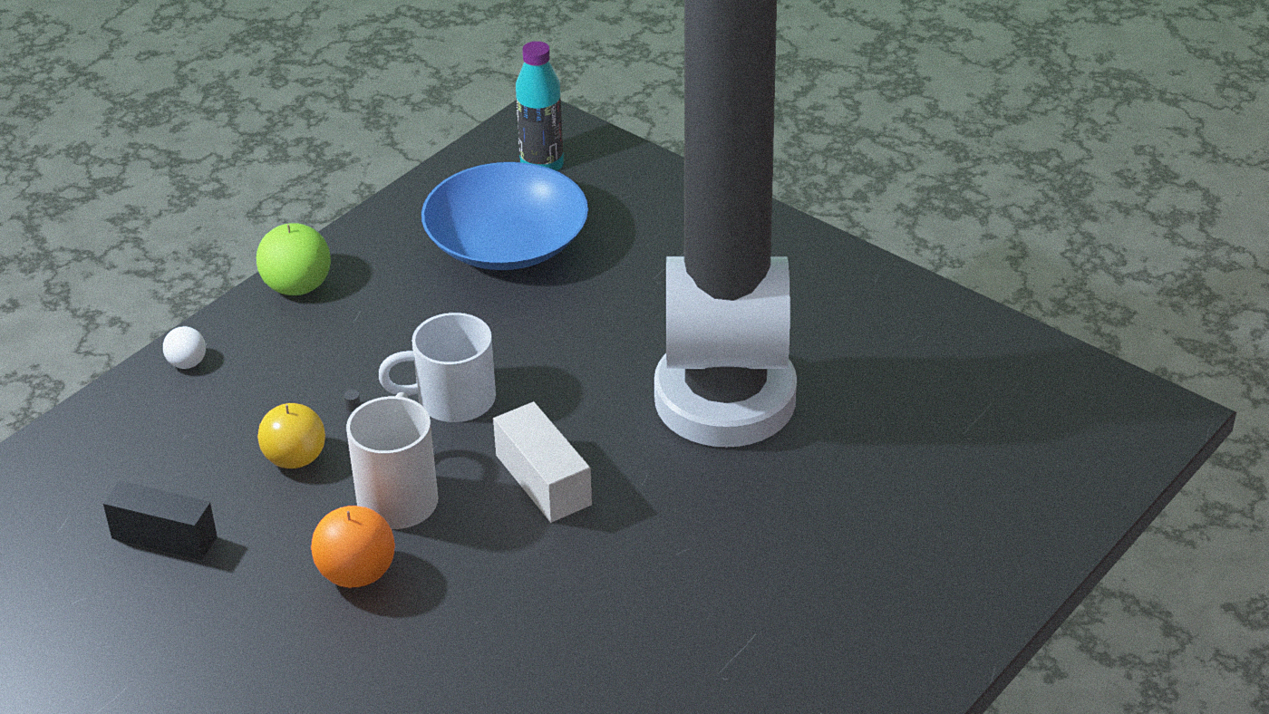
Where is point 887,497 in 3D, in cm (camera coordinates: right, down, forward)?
(24.1, 13.4, 201.7)

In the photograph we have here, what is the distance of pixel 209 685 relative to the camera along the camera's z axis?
6.080ft

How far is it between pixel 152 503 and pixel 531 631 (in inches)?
14.80

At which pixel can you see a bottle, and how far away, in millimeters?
[539,109], 2359 millimeters

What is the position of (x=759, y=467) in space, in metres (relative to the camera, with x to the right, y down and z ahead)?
(0.121, 0.107, 2.051)

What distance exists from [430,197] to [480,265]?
0.410 feet

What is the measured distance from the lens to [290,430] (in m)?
2.020

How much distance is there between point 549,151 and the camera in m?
2.400

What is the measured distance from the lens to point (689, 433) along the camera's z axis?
207.0cm

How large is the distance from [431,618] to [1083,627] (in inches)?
47.03

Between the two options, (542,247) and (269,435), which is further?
(542,247)

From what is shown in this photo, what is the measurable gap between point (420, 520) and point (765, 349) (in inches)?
14.35

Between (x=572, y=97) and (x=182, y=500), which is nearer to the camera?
(x=182, y=500)

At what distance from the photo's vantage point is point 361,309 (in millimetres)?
2241

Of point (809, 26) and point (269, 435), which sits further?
point (809, 26)

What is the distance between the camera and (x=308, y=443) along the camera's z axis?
6.649 ft

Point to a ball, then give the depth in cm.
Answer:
(184,347), 214.4 cm

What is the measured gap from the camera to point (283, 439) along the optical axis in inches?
79.48

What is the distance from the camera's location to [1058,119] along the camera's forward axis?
3.694 meters
